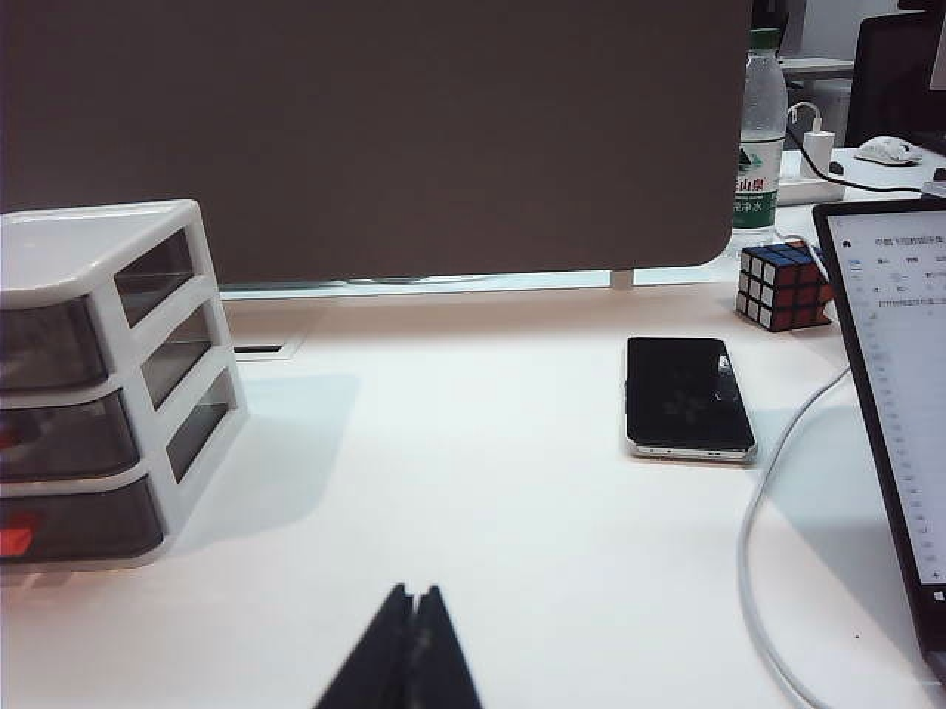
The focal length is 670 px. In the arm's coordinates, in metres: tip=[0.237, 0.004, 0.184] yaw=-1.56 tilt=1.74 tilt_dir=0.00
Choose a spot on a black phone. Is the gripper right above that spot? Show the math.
Black phone: at (686, 396)
Where the gripper would land: below the image
Gap right in the image ~ 0.135 m
Gap up in the image ~ 0.345 m
Image right, in the arm's axes = (cos(yaw), sin(yaw)) = (cos(-1.56), sin(-1.56)) = (0.011, -1.000)
Image up, in the arm's axes = (-sin(yaw), cos(yaw)) = (1.000, 0.011)
Move = gap right * image right + gap up * image up = 0.135 * (0.011, -1.000) + 0.345 * (1.000, 0.011) = (0.346, -0.131) m
New position = tip + move = (0.237, 0.004) + (0.346, -0.131) = (0.583, -0.127) m
Distance to move = sqrt(0.346**2 + (-0.131)**2) = 0.370 m
Lined up (within 0.02 m)? 0.370 >= 0.02, so no
